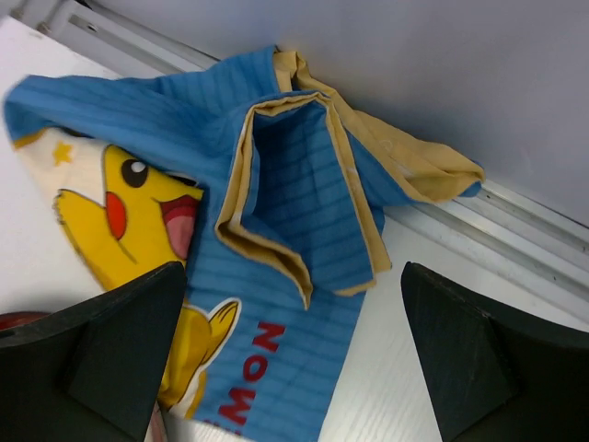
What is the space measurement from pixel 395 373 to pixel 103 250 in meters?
0.212

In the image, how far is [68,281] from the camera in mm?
273

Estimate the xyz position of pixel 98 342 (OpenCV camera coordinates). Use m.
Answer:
(-0.046, 0.029, 0.085)

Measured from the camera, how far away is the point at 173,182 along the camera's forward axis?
225mm

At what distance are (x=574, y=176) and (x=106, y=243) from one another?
11.55 inches

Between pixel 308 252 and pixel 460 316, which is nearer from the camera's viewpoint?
pixel 460 316

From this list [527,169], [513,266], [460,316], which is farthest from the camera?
[513,266]

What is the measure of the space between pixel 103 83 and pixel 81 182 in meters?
0.064

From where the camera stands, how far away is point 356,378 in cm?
24.9

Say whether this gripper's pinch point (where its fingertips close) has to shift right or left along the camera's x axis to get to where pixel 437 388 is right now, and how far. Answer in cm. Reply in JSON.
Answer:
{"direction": "right", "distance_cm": 4.5}

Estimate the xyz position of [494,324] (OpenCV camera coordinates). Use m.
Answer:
(0.046, 0.024, 0.081)

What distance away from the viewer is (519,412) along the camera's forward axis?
7.0cm

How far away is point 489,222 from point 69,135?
301 mm

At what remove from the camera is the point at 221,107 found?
0.267m

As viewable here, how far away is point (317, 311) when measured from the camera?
251mm

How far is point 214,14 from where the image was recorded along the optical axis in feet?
0.814

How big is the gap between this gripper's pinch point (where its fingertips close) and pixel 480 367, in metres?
0.079

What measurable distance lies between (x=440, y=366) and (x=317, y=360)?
0.496 feet

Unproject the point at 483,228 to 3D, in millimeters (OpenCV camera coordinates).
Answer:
(146, 7, 273)

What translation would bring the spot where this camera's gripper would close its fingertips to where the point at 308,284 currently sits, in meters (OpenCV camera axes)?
(0.011, 0.022, 0.089)

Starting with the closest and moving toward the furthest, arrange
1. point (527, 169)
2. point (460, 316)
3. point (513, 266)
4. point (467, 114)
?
point (460, 316) → point (467, 114) → point (527, 169) → point (513, 266)

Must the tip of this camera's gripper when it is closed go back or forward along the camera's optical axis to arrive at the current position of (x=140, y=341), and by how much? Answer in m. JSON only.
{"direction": "back", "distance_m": 0.042}

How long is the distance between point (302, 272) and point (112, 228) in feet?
0.409

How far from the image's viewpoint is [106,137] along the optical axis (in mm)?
215

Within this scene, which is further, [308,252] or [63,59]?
[63,59]

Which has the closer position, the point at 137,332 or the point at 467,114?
the point at 137,332

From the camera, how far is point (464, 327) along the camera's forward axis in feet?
0.306
